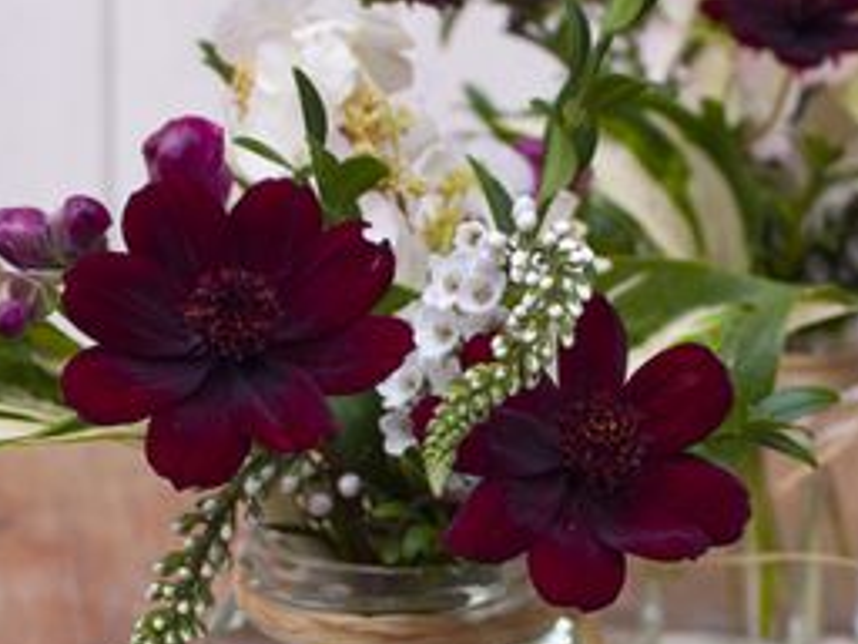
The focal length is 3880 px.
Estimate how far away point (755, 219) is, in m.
0.888
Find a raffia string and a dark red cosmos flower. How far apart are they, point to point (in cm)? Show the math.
Raffia string: pixel (487, 642), depth ≈ 69.2 cm
Dark red cosmos flower: pixel (229, 327), depth ≈ 62.7 cm
Difference across the image ≈ 6.8 cm
Depth difference = 69.2 - 62.7 = 6.5 cm
Distance = √(difference across the image² + depth difference²) = √(6.8² + 6.5²) = 9.4 cm
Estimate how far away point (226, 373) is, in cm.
63.0
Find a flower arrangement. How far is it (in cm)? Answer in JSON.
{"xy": [336, 420], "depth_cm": 66.5}
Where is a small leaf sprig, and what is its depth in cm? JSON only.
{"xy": [564, 162], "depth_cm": 65.9}
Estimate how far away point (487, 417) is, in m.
0.640
